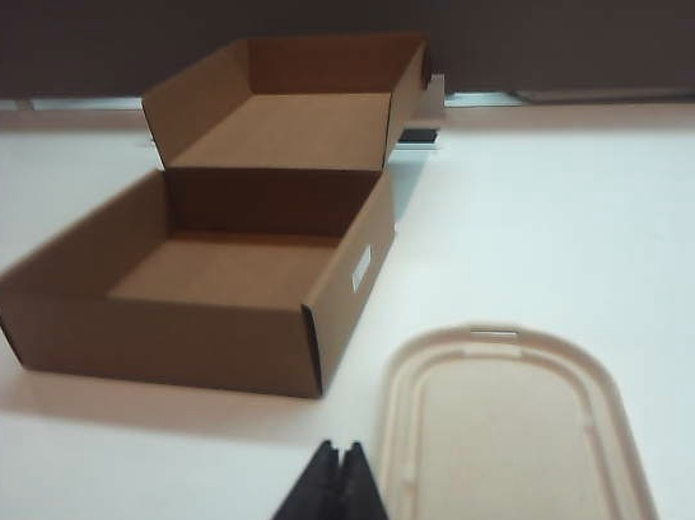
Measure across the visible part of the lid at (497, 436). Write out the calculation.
Actual size ≈ 12.4 cm
Opposite edges: (379, 436), (631, 436)
Apparent size = 631 - 379 = 252 px
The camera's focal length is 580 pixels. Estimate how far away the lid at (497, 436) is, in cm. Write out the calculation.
Distance from the camera = focal length · actual size / apparent size = 580 · 12.4 / 252 = 28.5 cm
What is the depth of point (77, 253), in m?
0.40
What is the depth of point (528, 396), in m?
0.32
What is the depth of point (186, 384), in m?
0.34
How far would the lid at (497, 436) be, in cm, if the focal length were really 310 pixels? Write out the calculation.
Distance from the camera = focal length · actual size / apparent size = 310 · 12.4 / 252 = 15.3 cm
